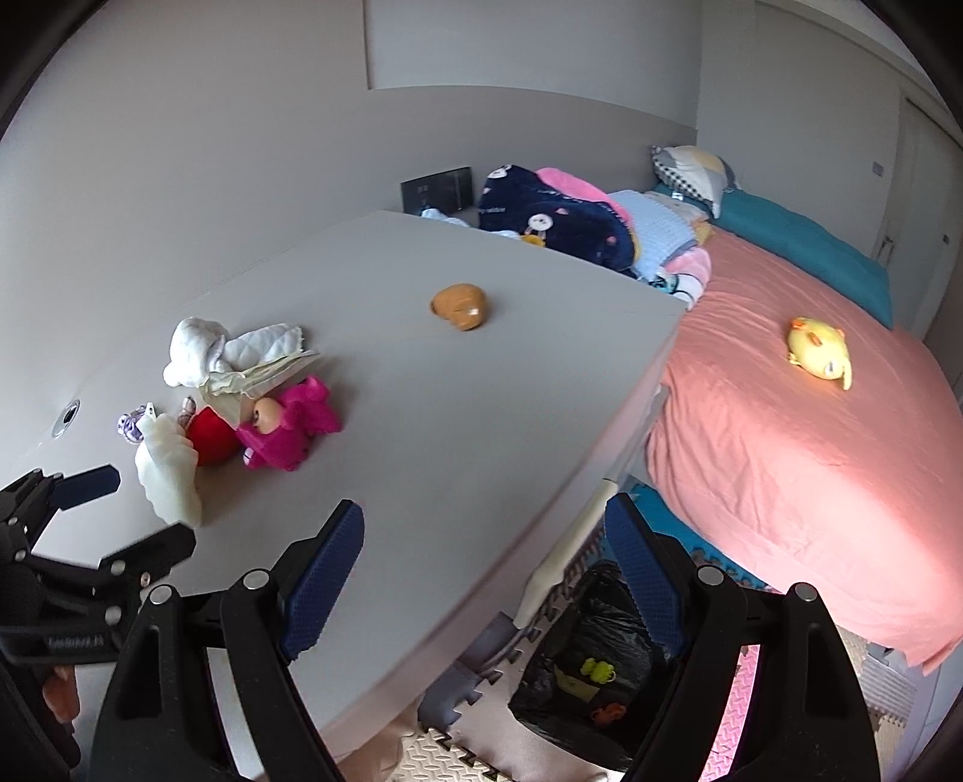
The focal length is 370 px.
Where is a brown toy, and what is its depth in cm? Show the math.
Location: (463, 305)
Opposite edges: (441, 290), (486, 319)
Size in pixels = sqrt((486 - 441)^2 + (319 - 290)^2) = 54 px
Physical size ≈ 4.3 cm
Distance from the camera = focal length * physical size / size in pixels = 370 * 4.3 / 54 = 29.5 cm
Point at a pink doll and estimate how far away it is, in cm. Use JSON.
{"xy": [282, 427], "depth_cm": 18.2}
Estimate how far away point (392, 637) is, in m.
0.139
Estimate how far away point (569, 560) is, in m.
0.476
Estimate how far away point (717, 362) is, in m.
0.678
